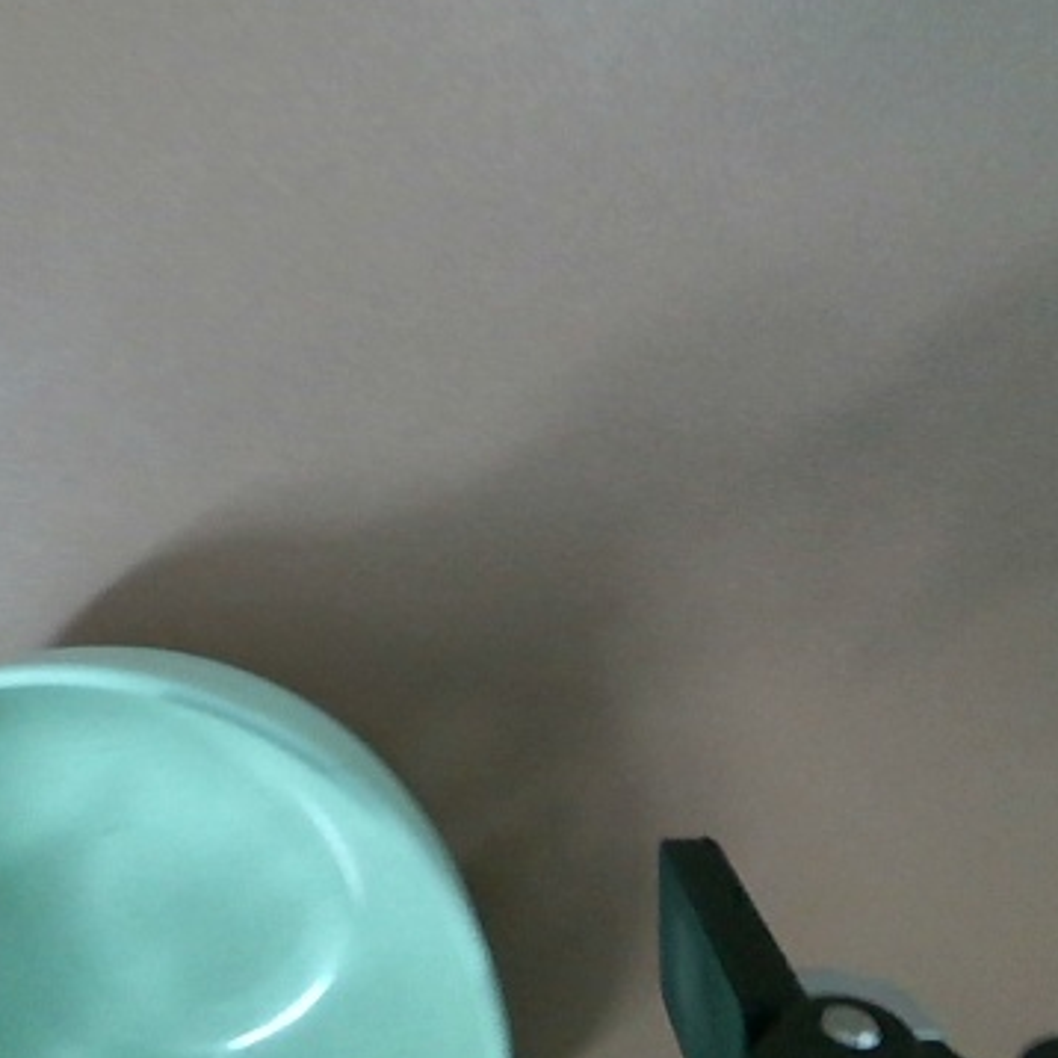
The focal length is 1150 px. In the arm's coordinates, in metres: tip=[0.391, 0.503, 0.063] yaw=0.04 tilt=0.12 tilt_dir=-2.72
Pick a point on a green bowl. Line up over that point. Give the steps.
Green bowl: at (240, 953)
Going straight down, the gripper lands at: (355, 770)
Offset right in the image ≈ -0.028 m
Offset up in the image ≈ -0.052 m
Image right, in the arm's axes = (cos(yaw), sin(yaw)) = (cos(0.04), sin(0.04)) = (0.999, 0.040)
Image up, in the arm's axes = (-sin(yaw), cos(yaw)) = (-0.040, 0.999)
Move = offset right × image right + offset up × image up = -0.028 × (0.999, 0.040) + (-0.052) × (-0.040, 0.999) = (-0.026, -0.053) m
New position = tip + move = (0.391, 0.503) + (-0.026, -0.053) = (0.365, 0.450) m
Distance to move = √((-0.026)² + (-0.053)²) = 0.059 m
Already lined up (within 0.02 m)? 0.059 ≥ 0.02, so no
